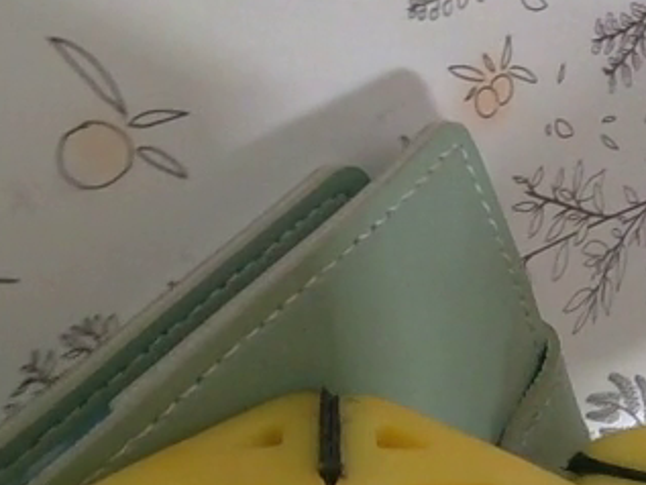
Could you estimate how far pixel (296,245) is from the camera, in centimetres?
Answer:
9.9 cm
which is deeper pixel (492,17) or pixel (174,51)
Answer:
pixel (492,17)
How far does the camera sit from pixel (292,361), in centimetres?
Answer:
9.4 cm
Distance from pixel (139,355) to pixel (492,17), in centimetres?
Answer:
7.2 cm
